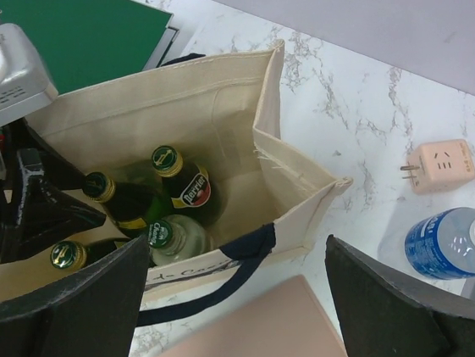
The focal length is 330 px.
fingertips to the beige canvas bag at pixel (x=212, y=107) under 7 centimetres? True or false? false
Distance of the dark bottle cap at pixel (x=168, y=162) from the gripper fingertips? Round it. around 18 centimetres
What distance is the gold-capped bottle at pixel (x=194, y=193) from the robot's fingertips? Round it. around 22 centimetres
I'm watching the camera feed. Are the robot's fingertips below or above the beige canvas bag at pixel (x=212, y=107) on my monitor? below
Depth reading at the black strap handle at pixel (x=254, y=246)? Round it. around 21 centimetres
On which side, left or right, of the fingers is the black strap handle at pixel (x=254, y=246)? right
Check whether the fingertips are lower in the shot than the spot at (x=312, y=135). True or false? true
